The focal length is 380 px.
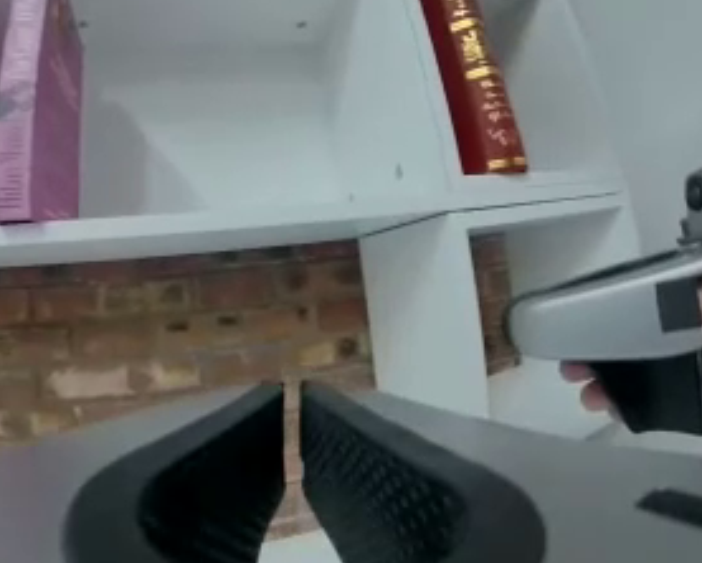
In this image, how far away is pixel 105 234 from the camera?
0.233 metres

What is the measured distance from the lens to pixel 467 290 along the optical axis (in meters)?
0.351

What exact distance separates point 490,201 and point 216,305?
1.306ft

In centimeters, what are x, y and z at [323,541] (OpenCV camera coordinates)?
(-3.1, 40.8, 56.5)

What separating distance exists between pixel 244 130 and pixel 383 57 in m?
0.231

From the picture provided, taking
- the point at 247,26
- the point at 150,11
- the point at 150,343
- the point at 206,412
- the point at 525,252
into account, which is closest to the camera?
the point at 206,412

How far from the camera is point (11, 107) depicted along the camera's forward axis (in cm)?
18.8

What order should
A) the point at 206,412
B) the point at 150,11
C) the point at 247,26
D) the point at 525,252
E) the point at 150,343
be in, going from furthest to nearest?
the point at 525,252
the point at 150,343
the point at 247,26
the point at 150,11
the point at 206,412

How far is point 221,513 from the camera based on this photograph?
0.081 metres

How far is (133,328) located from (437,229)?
432 mm

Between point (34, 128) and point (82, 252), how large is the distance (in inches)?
5.38

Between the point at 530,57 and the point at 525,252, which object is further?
the point at 525,252

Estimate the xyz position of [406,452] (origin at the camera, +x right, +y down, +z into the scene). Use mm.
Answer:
(12, 34, 77)

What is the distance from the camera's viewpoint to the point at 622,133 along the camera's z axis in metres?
0.700

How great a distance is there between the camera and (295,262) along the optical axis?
1.951 ft

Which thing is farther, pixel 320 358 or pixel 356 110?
pixel 320 358

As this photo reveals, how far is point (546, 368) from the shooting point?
61.1 centimetres

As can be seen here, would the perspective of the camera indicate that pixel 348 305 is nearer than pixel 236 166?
No

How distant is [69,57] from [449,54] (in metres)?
0.400

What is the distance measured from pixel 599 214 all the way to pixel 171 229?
0.508 meters

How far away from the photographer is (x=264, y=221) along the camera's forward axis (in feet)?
0.901

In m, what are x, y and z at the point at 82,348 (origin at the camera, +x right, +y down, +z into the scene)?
(-0.375, 0.112, 0.472)

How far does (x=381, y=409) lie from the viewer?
0.334 feet
